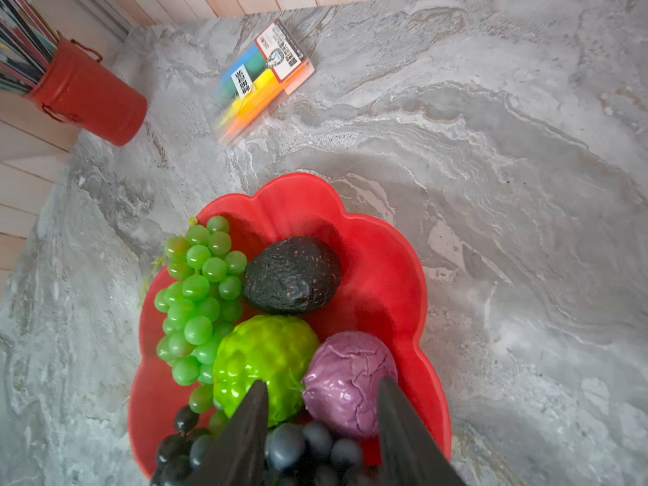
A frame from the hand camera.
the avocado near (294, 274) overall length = 75 millimeters
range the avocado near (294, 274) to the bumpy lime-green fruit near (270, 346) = 45 millimeters
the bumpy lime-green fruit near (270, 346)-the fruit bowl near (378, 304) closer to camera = the bumpy lime-green fruit
